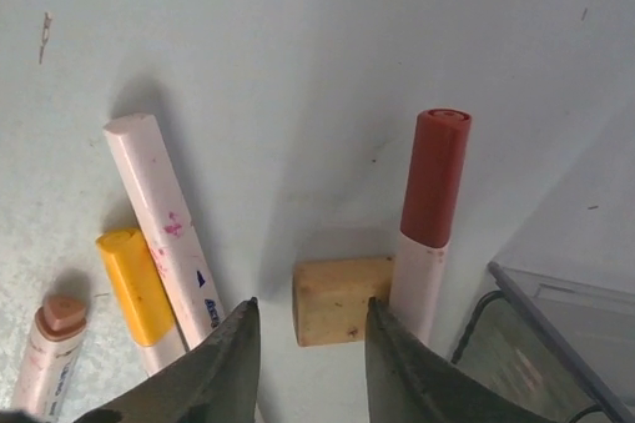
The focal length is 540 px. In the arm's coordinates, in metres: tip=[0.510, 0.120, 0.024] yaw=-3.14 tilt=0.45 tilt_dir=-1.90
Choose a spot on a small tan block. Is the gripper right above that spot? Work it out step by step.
Small tan block: at (333, 283)
Going straight down, the gripper lands at: (311, 309)
Error right in the picture ≈ 0.007 m
Error up in the picture ≈ 0.007 m
Picture right, in the arm's axes = (cos(yaw), sin(yaw)) = (cos(-3.14), sin(-3.14)) = (-1.000, -0.002)
Picture up, in the arm's axes = (-sin(yaw), cos(yaw)) = (0.002, -1.000)
Move = error right × picture right + error up × picture up = 0.007 × (-1.000, -0.002) + 0.007 × (0.002, -1.000) = (-0.007, -0.007) m
Goal = tip + move = (0.510, 0.120) + (-0.007, -0.007) = (0.503, 0.113) m
Distance to move = √((-0.007)² + (-0.007)²) = 0.010 m
Lined up (within 0.02 m)? 0.010 < 0.02, so yes
